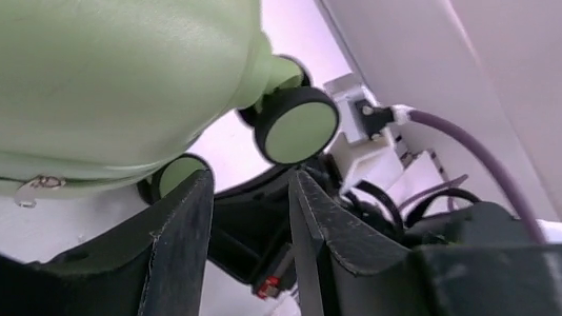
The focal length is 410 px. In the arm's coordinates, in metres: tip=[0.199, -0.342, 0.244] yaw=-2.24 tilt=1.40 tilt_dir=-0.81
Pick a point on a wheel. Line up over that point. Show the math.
Wheel: at (297, 121)
Going straight down, the gripper lands at: (70, 254)
Error right in the image ≈ 0.070 m
Error up in the image ≈ 0.059 m
Image right, in the arm's axes = (cos(yaw), sin(yaw)) = (cos(-2.24), sin(-2.24)) = (-0.620, -0.784)
Image up, in the arm's axes = (-sin(yaw), cos(yaw)) = (0.784, -0.620)
Move = error right * image right + error up * image up = 0.070 * (-0.620, -0.784) + 0.059 * (0.784, -0.620) = (0.003, -0.091) m
Target = tip + move = (0.199, -0.342) + (0.003, -0.091) = (0.202, -0.433) m
Distance to move = sqrt(0.003^2 + (-0.091)^2) = 0.091 m
Lined up to begin with (within 0.02 m)? 0.091 >= 0.02, so no
